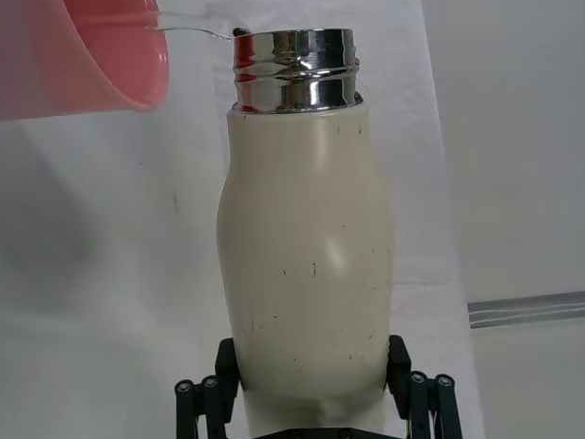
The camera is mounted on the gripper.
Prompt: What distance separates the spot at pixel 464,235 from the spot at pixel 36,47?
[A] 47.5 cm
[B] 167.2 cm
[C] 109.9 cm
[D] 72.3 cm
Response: [D]

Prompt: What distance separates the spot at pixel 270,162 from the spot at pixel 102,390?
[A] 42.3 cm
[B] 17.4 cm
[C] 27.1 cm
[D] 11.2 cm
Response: [B]

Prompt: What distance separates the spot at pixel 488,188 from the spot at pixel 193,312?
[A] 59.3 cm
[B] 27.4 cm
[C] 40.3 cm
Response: [A]

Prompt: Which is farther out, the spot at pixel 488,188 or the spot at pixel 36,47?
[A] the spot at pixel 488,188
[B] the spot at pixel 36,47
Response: [A]

